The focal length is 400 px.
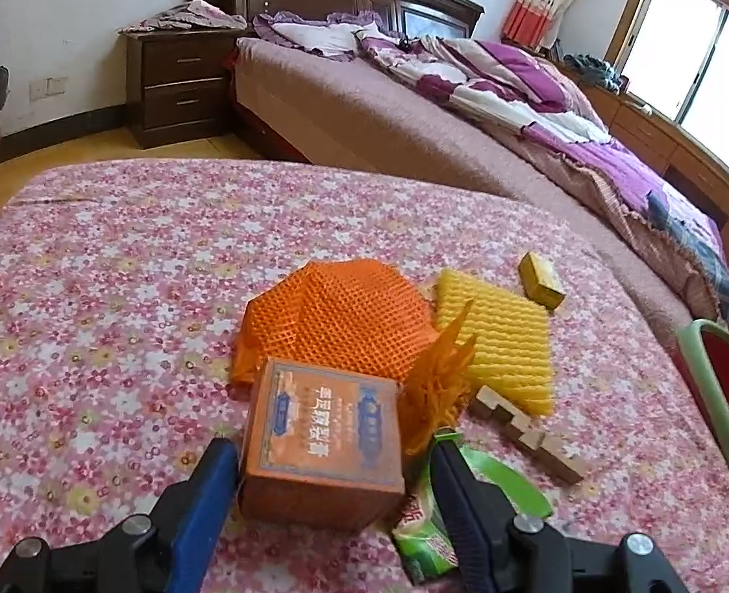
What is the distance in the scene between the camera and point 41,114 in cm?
122.7

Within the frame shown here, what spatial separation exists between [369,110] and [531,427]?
1.010 m

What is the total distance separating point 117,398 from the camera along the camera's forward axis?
0.146m

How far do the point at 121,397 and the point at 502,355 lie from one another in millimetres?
190

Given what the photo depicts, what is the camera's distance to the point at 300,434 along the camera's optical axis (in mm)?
112

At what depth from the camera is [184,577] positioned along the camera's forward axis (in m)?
0.059

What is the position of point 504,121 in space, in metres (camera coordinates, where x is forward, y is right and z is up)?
(0.997, 0.392, 0.496)

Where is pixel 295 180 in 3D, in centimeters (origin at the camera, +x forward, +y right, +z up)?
(31.0, -5.4, 9.4)

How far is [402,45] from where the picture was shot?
66.88 inches

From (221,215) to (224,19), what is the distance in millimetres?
1636

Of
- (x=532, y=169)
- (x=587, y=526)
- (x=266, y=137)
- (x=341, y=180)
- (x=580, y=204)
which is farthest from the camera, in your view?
(x=266, y=137)

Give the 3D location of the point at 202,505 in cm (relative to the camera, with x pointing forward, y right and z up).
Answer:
(7.8, -3.8, -4.8)

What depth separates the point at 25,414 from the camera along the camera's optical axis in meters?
0.123

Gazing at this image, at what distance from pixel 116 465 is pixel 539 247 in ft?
1.204

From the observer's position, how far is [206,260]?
0.728ft

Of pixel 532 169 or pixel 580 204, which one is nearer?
pixel 580 204

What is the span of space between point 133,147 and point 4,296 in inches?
63.96

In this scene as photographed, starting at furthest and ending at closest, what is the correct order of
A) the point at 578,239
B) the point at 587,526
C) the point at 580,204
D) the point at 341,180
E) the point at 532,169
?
the point at 532,169
the point at 580,204
the point at 578,239
the point at 341,180
the point at 587,526

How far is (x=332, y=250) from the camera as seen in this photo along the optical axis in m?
0.259

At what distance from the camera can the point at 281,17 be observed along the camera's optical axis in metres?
1.534

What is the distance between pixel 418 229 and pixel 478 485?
23.8 centimetres

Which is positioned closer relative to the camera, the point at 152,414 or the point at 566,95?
the point at 152,414

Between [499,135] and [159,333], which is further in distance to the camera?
[499,135]
